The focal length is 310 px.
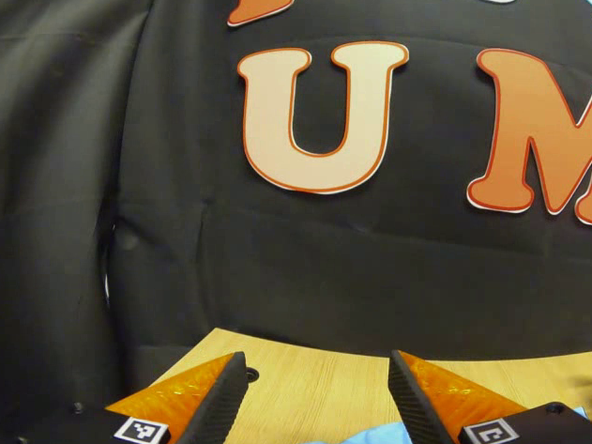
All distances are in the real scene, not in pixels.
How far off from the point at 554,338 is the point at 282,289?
2.075ft

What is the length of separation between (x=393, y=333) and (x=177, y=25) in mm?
894

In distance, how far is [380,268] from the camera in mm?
514

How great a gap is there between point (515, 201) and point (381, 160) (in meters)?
0.241

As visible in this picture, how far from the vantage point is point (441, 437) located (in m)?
0.063

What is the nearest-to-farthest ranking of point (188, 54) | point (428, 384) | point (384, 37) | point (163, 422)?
point (163, 422) → point (428, 384) → point (384, 37) → point (188, 54)

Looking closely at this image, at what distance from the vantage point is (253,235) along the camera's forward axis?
1.935ft

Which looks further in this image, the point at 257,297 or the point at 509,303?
the point at 257,297

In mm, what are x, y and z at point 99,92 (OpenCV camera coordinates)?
(-394, -290, 448)

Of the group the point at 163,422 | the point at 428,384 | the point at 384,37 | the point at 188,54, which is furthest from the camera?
the point at 188,54

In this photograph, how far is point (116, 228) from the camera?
56.5 cm

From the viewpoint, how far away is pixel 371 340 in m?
0.561

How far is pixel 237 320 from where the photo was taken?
65.2 centimetres

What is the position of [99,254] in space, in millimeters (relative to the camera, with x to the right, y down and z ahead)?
(-393, 70, 504)

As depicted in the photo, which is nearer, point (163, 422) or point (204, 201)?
point (163, 422)

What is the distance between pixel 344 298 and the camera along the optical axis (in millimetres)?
554

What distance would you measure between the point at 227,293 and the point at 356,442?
1.447ft

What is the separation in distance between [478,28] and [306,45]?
314 mm

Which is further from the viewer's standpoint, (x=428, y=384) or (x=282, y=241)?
(x=282, y=241)

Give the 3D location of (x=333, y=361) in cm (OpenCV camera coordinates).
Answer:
(7.4, 33.5, 56.7)

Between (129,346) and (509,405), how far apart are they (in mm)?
770

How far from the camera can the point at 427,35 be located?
1.242ft

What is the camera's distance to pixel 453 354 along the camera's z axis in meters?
0.509
